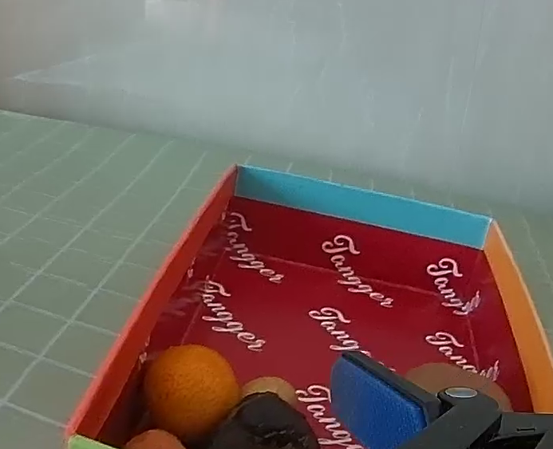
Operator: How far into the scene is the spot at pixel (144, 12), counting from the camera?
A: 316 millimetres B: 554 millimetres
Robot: B
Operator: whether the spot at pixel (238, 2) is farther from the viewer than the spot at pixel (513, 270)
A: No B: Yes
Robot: B
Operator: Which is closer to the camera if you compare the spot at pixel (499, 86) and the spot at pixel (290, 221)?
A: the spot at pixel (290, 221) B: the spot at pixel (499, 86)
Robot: A
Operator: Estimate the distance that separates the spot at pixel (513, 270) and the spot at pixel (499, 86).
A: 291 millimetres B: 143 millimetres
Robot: A
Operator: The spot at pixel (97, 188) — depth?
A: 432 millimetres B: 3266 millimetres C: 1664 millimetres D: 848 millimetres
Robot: A
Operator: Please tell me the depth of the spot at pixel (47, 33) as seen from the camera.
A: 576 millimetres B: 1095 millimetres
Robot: A
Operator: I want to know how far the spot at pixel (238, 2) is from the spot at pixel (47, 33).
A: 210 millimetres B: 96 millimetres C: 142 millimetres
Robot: A
